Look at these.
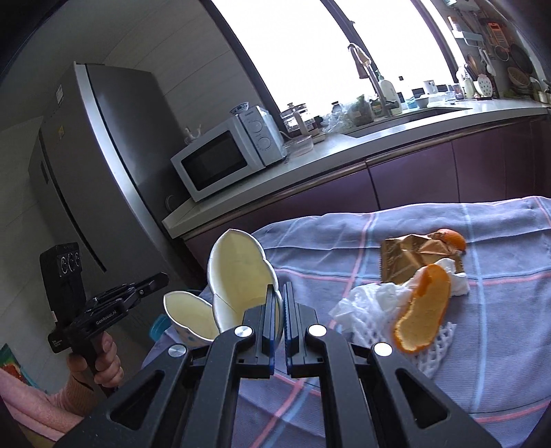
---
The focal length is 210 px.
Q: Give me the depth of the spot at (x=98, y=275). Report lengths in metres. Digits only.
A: 0.874
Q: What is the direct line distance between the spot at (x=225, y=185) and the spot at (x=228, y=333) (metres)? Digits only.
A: 0.850
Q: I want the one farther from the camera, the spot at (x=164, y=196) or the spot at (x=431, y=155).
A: spot at (x=164, y=196)
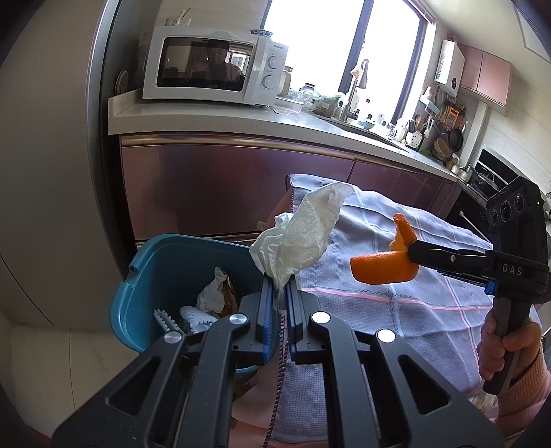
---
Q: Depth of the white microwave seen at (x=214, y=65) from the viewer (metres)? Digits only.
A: 0.492
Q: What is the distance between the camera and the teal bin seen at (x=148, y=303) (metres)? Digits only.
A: 0.248
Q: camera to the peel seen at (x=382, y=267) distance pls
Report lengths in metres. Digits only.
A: 0.154
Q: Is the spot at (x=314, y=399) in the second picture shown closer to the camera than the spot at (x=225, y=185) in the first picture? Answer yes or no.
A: Yes
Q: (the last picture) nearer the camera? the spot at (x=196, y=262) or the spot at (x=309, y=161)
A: spot at (x=196, y=262)
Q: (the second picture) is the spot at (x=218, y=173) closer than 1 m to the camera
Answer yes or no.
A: Yes
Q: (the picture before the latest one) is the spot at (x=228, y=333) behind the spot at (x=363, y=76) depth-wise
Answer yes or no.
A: No
